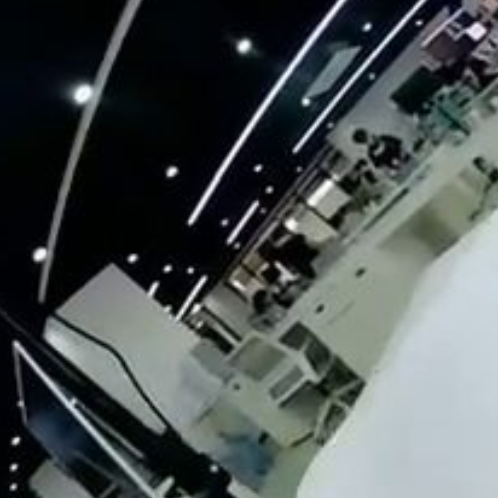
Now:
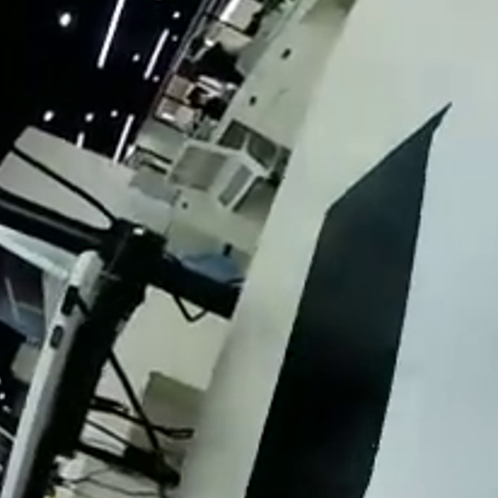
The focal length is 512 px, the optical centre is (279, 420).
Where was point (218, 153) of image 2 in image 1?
[278, 349]
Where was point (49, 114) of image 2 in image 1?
[133, 257]
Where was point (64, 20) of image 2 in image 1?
[170, 172]
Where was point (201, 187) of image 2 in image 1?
[255, 375]
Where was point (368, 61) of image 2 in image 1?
[410, 378]
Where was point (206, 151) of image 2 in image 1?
[268, 344]
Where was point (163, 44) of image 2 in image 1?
[251, 215]
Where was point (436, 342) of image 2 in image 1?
out of view
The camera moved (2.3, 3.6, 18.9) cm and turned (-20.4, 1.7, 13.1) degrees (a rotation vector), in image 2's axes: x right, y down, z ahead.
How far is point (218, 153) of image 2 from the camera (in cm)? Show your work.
Match in image 1: (278, 349)
Lens distortion: too large to triangulate
Estimated depth ≈ 271.3 cm
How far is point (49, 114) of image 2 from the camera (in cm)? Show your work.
Match in image 1: (133, 257)
Lens distortion: too large to triangulate
Estimated depth ≈ 408.6 cm
